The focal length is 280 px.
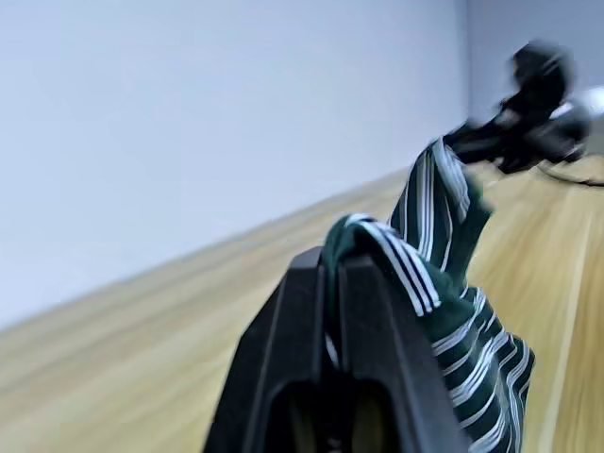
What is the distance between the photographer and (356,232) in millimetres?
82

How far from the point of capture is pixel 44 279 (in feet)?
1.756

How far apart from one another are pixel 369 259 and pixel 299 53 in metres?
0.913

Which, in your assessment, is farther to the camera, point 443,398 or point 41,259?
point 41,259

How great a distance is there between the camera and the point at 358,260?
7.3 centimetres

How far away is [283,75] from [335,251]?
85.2 cm

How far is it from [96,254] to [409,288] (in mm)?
677

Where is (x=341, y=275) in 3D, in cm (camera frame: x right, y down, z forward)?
(0.8, 0.8, 6.9)

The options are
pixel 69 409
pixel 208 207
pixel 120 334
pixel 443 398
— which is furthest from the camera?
pixel 208 207

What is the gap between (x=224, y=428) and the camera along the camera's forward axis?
51mm

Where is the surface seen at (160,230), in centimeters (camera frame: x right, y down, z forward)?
(-33.5, -2.5, 65.4)

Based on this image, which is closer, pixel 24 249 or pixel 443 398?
pixel 443 398

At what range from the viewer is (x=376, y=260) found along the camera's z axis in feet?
0.265

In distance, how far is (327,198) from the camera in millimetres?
989

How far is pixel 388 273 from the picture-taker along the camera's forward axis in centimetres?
8.1

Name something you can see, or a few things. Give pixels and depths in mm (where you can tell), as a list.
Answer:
- pale wall (190,113)
- T-shirt (406,265): 81 mm

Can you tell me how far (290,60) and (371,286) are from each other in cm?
89.3

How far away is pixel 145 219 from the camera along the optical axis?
62.8cm
